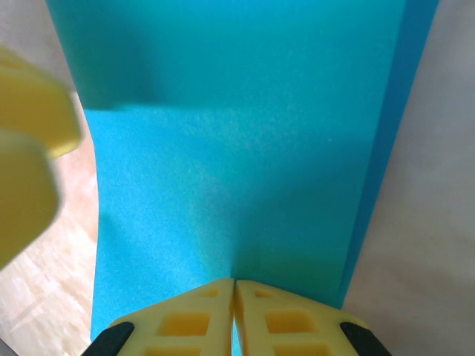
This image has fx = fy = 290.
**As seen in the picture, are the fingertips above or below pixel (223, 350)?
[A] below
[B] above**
[B]

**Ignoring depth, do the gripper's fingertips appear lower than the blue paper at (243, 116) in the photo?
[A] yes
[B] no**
[A]

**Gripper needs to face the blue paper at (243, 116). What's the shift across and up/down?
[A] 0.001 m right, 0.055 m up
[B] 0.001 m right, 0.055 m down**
[A]

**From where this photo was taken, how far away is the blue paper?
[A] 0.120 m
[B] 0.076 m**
[B]

